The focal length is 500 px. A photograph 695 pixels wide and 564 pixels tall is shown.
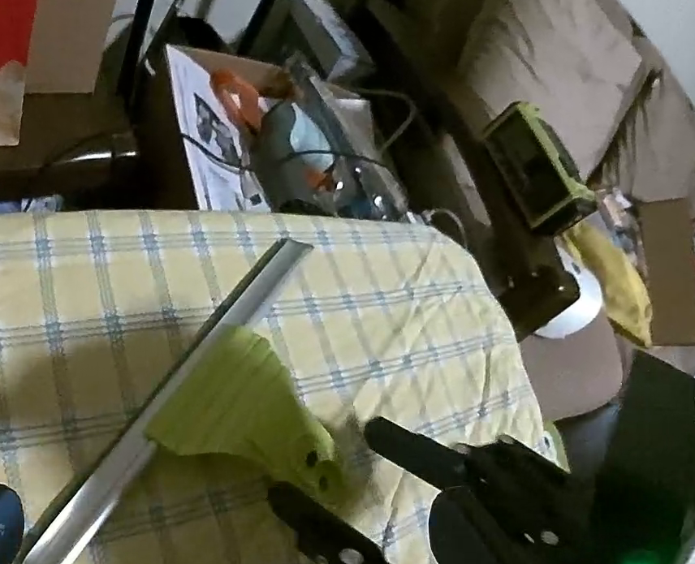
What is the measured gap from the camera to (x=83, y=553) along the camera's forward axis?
0.17 m

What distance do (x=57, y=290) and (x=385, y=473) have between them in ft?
0.71

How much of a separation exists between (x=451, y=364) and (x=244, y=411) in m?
0.21

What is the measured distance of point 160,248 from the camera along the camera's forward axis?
0.28 m

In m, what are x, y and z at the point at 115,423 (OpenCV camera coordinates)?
(-0.106, 0.064, 0.207)

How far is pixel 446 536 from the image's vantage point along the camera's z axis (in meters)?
0.10

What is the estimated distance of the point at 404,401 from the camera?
33.2cm

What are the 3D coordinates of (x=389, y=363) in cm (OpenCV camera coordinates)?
(2.9, 5.5, 34.2)

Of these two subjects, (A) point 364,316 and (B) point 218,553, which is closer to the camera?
(B) point 218,553

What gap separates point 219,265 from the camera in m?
0.30

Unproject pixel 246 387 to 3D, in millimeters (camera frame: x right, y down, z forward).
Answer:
(-47, 50, 230)

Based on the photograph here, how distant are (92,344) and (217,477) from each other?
0.298 feet

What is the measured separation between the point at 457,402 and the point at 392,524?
0.12 meters

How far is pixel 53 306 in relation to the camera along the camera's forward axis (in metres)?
0.22

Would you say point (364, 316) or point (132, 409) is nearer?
point (132, 409)

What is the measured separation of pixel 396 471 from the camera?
0.972 ft

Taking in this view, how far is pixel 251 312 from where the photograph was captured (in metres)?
0.29

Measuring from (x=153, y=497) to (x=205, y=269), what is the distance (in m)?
0.14

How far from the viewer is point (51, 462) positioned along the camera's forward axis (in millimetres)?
178

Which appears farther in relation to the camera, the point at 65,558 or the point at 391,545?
the point at 391,545

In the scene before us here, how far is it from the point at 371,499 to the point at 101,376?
16.7 centimetres
